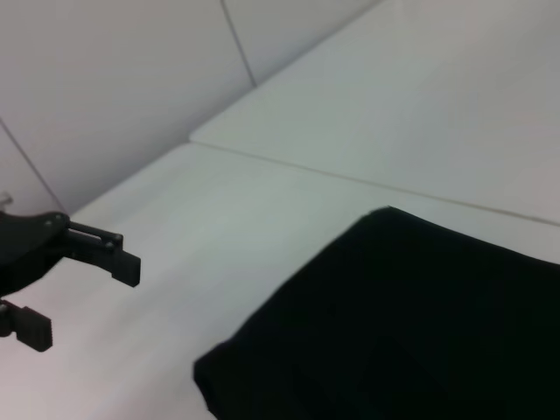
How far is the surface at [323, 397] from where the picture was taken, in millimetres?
371
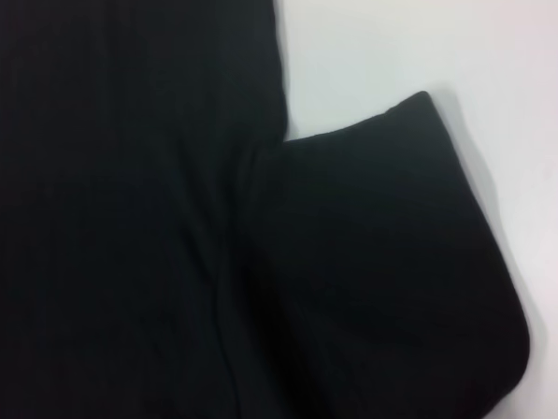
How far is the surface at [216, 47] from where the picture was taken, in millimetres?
326
